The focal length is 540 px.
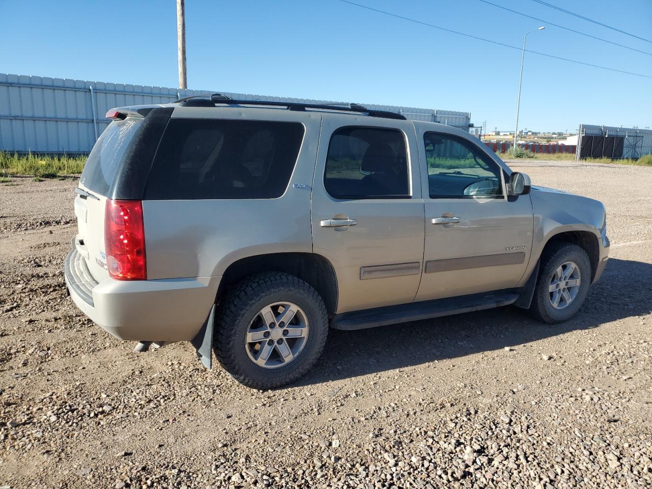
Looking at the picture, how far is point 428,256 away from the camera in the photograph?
425cm

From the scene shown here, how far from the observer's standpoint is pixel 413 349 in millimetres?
4539

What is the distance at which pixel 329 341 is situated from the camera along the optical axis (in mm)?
4695

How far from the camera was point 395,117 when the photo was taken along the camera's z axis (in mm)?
4324

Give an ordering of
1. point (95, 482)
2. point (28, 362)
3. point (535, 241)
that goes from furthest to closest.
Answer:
1. point (535, 241)
2. point (28, 362)
3. point (95, 482)

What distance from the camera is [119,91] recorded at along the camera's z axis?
20297 millimetres

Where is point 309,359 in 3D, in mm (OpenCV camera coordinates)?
(-118, 822, 3852)

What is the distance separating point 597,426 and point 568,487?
2.43 ft

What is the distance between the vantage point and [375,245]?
3.97m

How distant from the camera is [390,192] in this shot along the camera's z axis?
415cm

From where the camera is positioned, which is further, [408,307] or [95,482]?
[408,307]

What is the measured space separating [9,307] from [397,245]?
3595 mm

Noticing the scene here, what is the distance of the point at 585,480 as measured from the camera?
2.79 metres

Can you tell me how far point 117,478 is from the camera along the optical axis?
108 inches

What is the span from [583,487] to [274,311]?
2.08m

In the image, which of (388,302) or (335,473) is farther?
(388,302)

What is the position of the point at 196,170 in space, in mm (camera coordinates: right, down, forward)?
(-820, -469, 3418)

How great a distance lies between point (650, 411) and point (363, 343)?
2.13 m

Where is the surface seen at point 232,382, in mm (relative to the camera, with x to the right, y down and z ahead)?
(-670, 983, 3855)

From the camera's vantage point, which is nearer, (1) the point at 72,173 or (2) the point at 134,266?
(2) the point at 134,266

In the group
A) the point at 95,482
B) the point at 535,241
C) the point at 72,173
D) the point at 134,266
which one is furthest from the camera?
the point at 72,173

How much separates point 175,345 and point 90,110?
17840mm

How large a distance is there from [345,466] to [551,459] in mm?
1136
